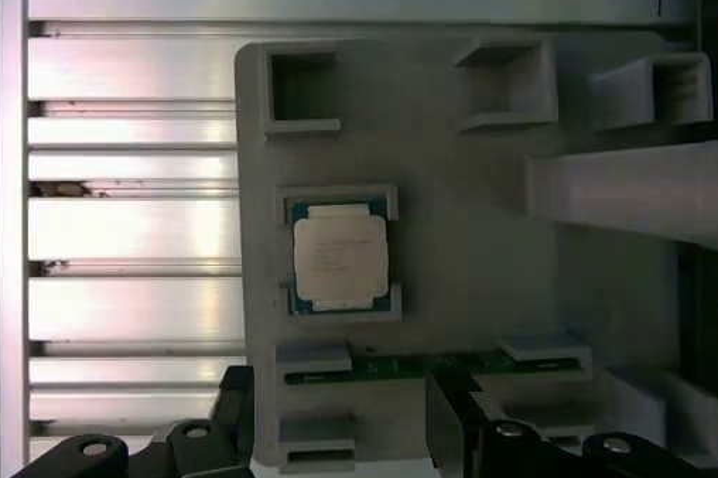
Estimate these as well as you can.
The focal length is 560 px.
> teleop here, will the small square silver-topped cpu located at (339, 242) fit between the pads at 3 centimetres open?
No
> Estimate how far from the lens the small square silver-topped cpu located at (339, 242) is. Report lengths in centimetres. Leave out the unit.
25.8
